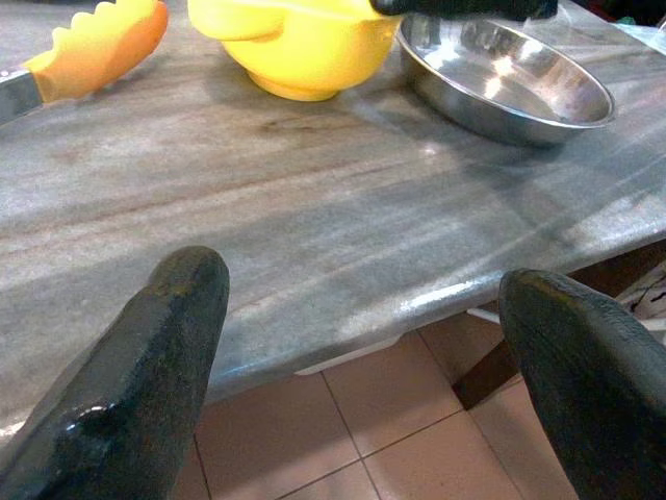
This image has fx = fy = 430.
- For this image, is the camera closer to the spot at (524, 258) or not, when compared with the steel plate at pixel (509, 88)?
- Yep.
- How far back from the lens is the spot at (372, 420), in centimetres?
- 84.3 centimetres.
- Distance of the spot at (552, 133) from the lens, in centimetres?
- 24.0 centimetres.
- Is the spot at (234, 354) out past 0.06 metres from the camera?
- Yep.
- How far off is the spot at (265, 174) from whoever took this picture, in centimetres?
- 19.0 centimetres.
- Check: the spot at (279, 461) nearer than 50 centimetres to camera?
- Nope.
